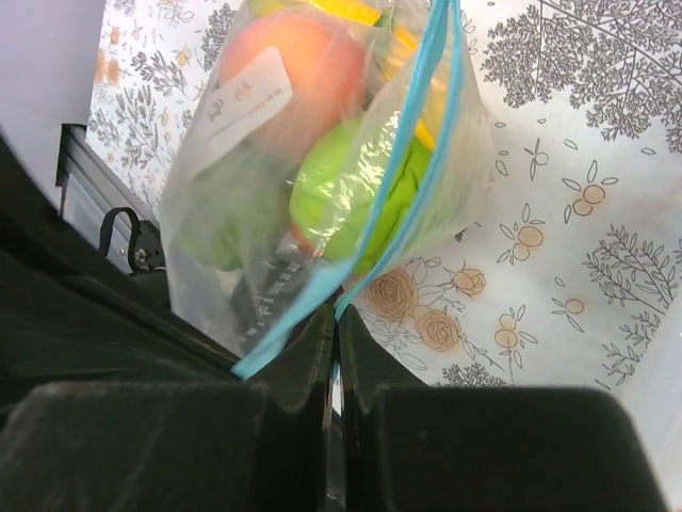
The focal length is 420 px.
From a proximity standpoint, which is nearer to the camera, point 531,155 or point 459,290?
point 531,155

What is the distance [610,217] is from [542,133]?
5.4 centimetres

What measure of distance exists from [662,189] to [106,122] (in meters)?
0.547

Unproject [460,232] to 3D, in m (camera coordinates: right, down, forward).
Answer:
(0.071, -0.017, 0.250)

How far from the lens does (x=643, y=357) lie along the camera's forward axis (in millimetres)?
202

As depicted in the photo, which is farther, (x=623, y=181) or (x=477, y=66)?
(x=477, y=66)

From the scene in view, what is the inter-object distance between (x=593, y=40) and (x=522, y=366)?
0.173 metres

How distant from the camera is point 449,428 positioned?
3.2 centimetres

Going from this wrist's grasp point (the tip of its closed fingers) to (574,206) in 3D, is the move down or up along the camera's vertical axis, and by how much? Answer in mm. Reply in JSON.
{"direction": "up", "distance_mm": 47}

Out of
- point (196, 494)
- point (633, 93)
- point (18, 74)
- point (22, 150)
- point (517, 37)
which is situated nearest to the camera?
point (196, 494)

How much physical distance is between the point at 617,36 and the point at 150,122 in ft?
1.363

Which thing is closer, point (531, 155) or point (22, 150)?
point (531, 155)

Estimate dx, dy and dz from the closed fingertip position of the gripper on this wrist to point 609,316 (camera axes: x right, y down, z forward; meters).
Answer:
(0.137, 0.009, 0.061)

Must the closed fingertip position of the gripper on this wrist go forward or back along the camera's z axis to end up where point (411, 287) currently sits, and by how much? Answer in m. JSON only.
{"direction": "forward", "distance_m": 0.128}

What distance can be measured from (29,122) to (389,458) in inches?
25.81

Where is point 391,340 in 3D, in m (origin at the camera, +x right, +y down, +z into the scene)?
(0.035, 0.056, 0.293)

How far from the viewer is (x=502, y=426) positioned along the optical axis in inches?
1.25

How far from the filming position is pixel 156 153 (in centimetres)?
44.3

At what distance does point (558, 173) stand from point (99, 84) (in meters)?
0.521

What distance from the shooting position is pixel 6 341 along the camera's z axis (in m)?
0.113

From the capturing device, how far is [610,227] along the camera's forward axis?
205mm

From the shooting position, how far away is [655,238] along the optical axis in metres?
0.195

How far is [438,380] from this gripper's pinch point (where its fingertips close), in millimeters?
154

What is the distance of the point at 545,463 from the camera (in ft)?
0.098

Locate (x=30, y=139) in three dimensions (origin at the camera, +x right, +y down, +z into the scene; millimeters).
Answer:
(-400, -156, 532)

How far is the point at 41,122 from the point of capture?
0.529m

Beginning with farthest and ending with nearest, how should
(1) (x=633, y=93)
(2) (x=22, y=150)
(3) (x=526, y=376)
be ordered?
(2) (x=22, y=150) > (3) (x=526, y=376) > (1) (x=633, y=93)
